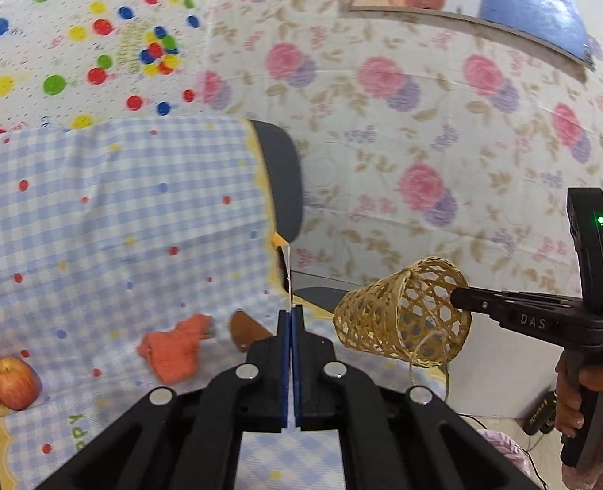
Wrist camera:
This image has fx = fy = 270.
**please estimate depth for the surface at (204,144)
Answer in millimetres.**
About 424mm

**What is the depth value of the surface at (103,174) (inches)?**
About 11.4in

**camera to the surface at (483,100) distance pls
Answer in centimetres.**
About 45.3cm

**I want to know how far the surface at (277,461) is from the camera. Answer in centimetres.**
About 19.7cm

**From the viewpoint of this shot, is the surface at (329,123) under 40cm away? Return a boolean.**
False

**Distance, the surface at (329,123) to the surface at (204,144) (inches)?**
About 12.7in

